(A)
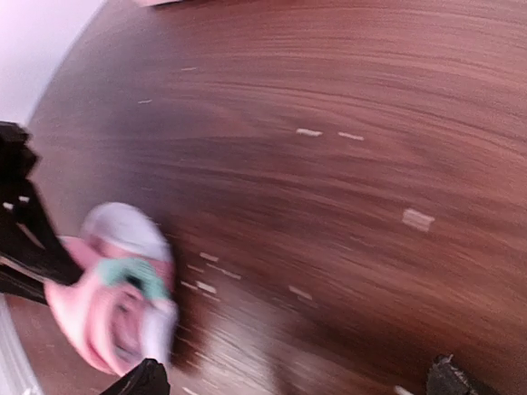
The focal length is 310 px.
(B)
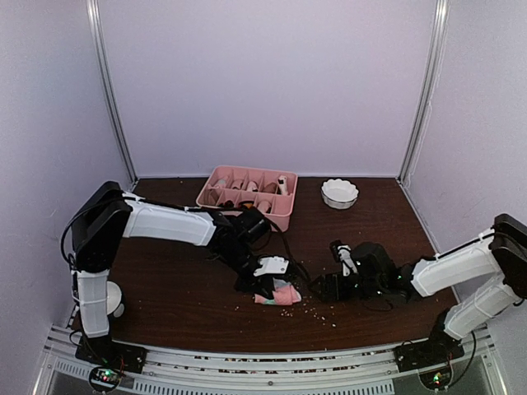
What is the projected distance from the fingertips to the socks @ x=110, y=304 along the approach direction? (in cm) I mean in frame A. Approx. 3.0 cm.
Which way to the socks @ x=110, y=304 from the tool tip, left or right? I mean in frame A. Left.
